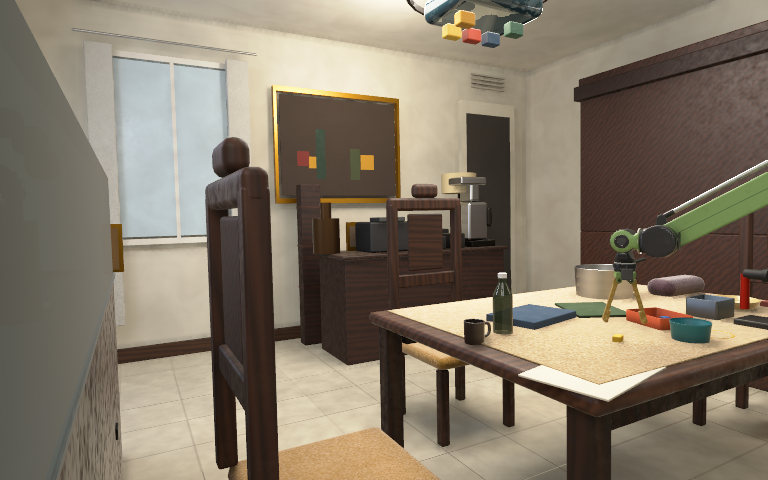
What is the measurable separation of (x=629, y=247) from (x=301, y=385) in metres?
2.65

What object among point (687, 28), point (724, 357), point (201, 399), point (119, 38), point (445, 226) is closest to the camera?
point (724, 357)

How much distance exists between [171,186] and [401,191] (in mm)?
2412

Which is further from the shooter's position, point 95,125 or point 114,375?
point 95,125

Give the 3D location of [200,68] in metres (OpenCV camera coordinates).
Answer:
(-1.665, -1.556, 4.320)

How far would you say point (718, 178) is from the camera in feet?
11.12

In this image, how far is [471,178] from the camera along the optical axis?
4.69 m

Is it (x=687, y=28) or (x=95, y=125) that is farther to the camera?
(x=687, y=28)

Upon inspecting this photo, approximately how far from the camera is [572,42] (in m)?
5.20

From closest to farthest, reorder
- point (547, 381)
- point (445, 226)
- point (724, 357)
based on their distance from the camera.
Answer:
point (547, 381) < point (724, 357) < point (445, 226)

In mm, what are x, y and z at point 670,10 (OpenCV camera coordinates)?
(2661, -2131, 4420)

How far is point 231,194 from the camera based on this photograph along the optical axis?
105.3 cm

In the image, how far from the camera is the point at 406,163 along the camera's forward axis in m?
5.46

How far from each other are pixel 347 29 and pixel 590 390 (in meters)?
4.41

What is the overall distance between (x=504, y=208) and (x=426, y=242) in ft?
10.94

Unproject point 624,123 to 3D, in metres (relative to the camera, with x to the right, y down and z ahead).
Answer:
(2.027, -0.982, 4.012)

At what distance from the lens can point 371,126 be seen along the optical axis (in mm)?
5140

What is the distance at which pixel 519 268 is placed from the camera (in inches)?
249.11

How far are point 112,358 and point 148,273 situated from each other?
2477 millimetres

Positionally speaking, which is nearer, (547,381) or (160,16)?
(547,381)

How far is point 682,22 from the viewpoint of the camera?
14.682ft

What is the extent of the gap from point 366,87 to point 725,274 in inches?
145.92

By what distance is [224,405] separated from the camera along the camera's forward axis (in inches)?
56.09
